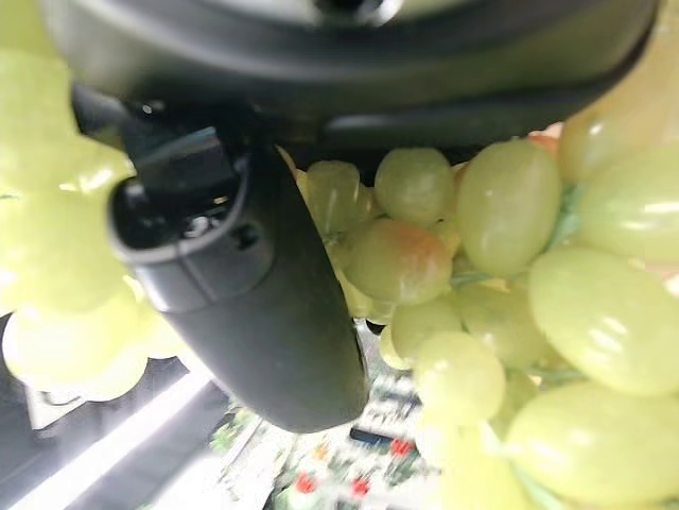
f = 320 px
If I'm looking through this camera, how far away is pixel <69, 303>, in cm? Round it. 7 centimetres, roughly.
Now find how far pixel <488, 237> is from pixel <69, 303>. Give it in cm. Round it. Looks like 10 centimetres.
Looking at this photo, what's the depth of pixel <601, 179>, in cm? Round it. The camera is 7 centimetres from pixel <601, 179>.
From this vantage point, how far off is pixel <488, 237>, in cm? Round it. 8 centimetres, roughly.
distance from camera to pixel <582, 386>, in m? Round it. It's 0.07 metres away.
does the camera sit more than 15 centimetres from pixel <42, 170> Nope.
